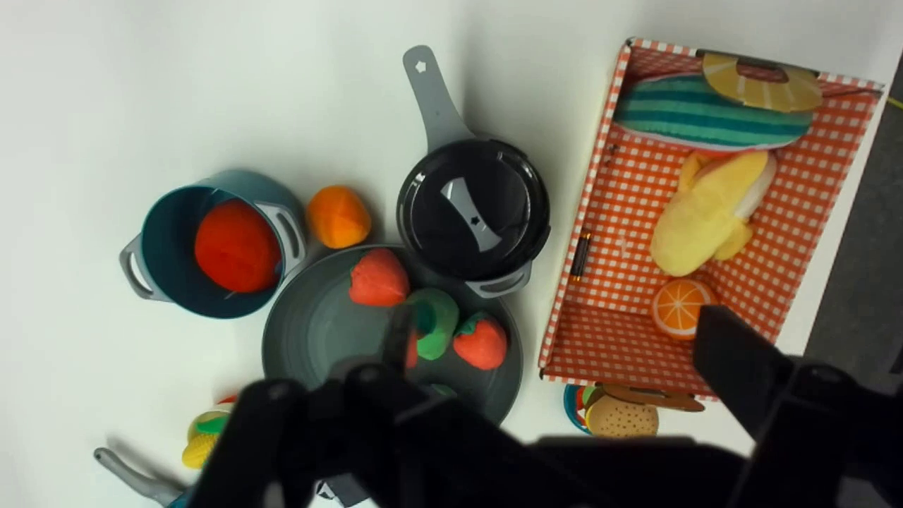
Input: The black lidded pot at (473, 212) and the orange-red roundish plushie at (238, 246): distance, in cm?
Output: 19.2cm
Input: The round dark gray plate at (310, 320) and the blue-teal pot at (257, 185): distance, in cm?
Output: 14.2cm
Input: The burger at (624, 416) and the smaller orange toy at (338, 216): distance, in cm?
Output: 31.4cm
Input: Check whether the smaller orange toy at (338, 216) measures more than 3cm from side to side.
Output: Yes
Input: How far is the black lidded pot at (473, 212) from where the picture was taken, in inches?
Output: 14.9in
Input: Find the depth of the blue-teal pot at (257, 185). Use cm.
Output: 44.3cm
